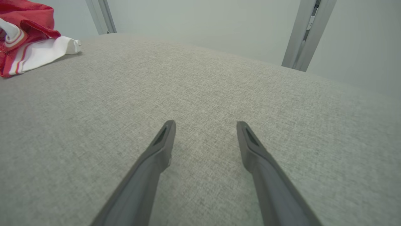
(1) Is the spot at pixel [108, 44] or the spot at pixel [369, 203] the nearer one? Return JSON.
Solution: {"result": "spot at pixel [369, 203]"}
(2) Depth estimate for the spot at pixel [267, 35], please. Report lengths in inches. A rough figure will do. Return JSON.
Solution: {"result_in": 19}
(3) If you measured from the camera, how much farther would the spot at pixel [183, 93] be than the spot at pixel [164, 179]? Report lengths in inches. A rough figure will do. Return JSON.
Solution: {"result_in": 3}
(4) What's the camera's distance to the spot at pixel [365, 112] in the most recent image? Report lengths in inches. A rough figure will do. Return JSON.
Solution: {"result_in": 6}
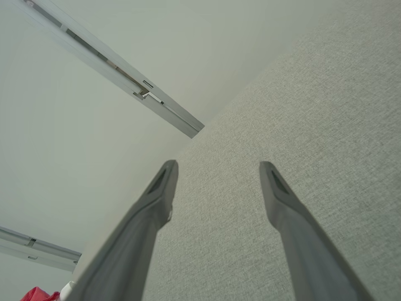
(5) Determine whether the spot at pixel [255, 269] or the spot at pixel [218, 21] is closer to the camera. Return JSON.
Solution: {"result": "spot at pixel [255, 269]"}
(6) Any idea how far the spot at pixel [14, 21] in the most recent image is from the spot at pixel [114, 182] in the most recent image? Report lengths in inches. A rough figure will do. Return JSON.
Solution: {"result_in": 24}
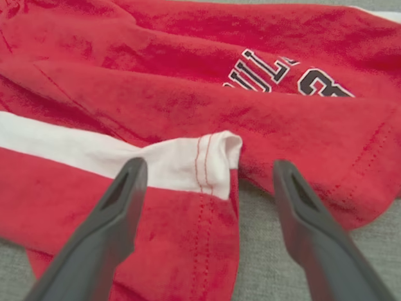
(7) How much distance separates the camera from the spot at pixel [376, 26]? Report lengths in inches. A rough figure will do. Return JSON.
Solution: {"result_in": 6}
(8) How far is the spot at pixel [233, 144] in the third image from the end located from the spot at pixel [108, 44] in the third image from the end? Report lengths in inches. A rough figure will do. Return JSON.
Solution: {"result_in": 13}
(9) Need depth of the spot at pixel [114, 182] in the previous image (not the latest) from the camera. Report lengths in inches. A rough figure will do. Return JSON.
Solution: {"result_in": 35}
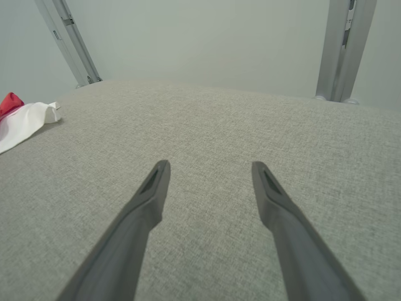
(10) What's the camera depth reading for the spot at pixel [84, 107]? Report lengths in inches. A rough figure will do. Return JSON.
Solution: {"result_in": 13}
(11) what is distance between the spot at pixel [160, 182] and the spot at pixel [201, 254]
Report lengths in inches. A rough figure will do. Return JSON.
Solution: {"result_in": 2}
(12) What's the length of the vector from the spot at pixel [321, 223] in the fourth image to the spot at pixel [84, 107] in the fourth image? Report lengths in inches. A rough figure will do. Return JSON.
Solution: {"result_in": 14}
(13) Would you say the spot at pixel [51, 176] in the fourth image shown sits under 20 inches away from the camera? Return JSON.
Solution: {"result": true}
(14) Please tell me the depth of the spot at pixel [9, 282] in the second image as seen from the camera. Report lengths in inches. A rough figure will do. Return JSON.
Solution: {"result_in": 34}
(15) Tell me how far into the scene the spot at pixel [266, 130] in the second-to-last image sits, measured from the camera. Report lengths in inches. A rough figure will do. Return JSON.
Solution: {"result_in": 5}
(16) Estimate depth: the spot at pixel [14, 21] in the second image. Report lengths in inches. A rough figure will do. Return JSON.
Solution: {"result_in": 22}
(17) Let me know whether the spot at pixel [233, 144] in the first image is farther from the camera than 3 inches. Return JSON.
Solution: {"result": true}
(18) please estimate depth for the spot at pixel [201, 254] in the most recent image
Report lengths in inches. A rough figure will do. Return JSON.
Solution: {"result_in": 5}
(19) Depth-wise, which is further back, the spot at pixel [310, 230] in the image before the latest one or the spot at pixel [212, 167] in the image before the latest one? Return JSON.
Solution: {"result": "spot at pixel [212, 167] in the image before the latest one"}
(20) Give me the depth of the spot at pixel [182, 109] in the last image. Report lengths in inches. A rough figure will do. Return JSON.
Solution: {"result_in": 10}
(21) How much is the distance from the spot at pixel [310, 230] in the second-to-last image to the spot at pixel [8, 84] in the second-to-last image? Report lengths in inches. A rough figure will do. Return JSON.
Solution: {"result_in": 7}
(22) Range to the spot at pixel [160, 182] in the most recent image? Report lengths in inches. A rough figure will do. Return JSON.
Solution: {"result_in": 4}
